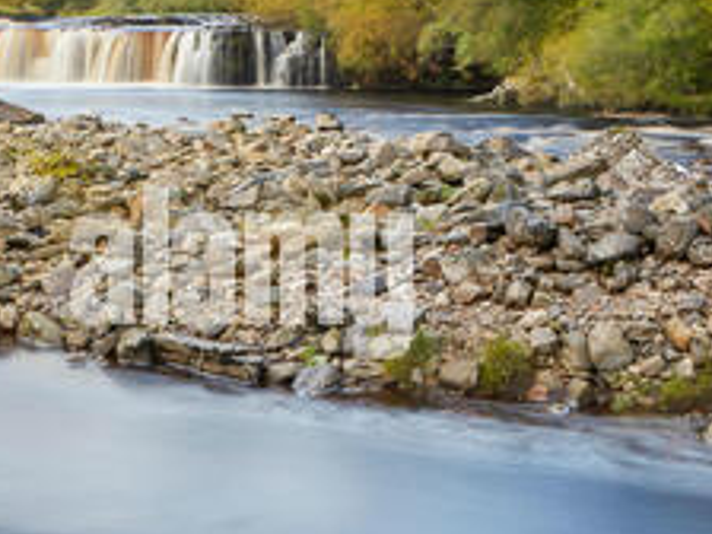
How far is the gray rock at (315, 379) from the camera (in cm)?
993.8
